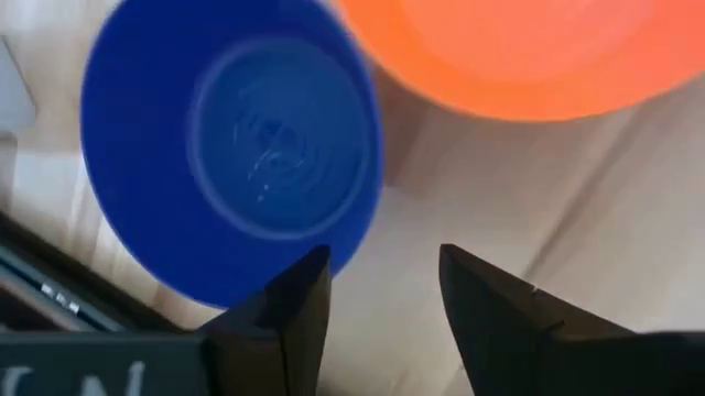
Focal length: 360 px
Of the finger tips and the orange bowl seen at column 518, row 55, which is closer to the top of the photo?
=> the orange bowl seen at column 518, row 55
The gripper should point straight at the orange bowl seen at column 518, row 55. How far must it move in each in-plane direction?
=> 5.1 cm right and 6.2 cm up
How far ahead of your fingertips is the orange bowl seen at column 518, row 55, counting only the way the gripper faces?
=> about 4.9 cm
